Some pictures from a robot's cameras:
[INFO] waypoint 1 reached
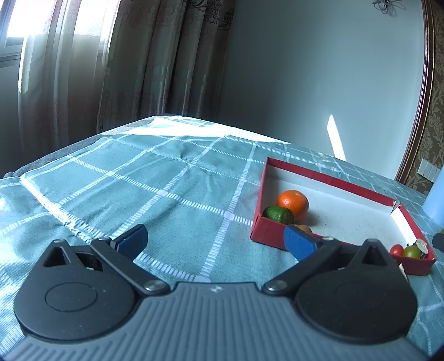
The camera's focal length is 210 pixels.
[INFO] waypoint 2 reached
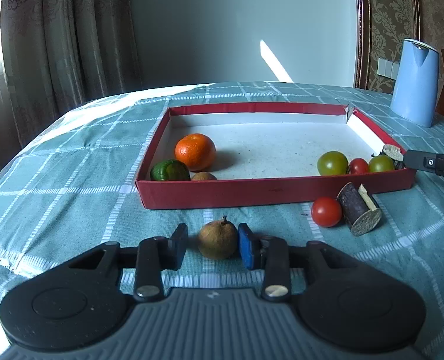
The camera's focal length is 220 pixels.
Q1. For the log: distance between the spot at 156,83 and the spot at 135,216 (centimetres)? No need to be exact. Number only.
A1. 121

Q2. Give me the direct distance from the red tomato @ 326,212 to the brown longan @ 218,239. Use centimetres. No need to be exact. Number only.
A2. 9

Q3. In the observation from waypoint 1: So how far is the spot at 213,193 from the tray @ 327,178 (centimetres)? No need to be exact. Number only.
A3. 22

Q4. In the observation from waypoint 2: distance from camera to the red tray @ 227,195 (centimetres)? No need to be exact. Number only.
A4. 18

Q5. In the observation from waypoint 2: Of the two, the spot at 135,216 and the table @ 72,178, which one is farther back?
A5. table @ 72,178

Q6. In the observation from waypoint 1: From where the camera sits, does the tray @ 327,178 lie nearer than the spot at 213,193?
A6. No

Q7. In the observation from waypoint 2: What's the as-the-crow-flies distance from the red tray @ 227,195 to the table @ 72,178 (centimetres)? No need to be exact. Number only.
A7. 21

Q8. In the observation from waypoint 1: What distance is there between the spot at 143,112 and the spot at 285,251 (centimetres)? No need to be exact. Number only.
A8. 83

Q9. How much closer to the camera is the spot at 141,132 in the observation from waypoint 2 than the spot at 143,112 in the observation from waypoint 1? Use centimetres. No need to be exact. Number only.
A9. 51

